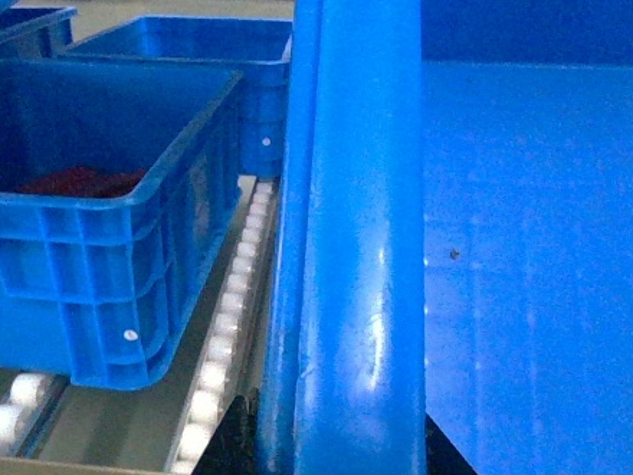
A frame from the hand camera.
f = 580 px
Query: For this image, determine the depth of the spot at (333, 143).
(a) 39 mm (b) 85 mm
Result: b
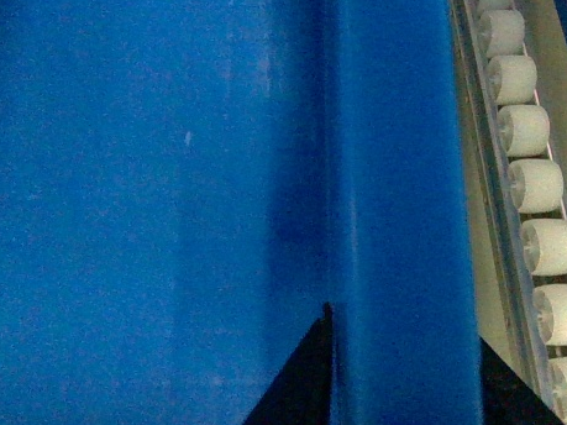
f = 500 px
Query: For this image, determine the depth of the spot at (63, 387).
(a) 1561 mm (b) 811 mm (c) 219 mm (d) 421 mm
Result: c
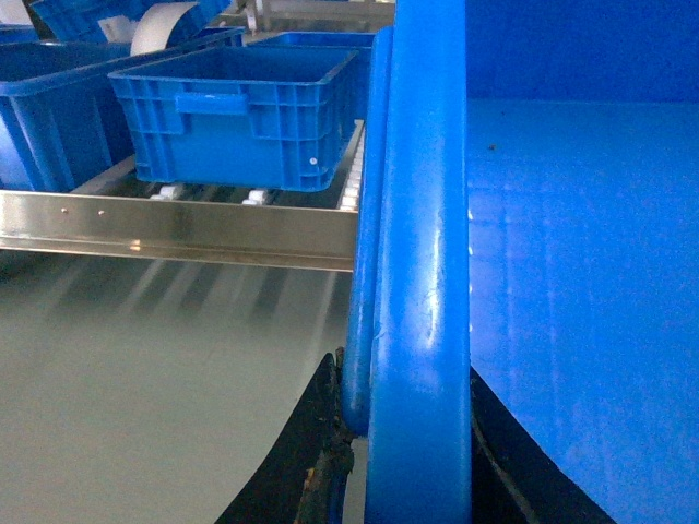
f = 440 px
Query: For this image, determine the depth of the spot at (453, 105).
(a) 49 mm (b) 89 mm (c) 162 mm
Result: b
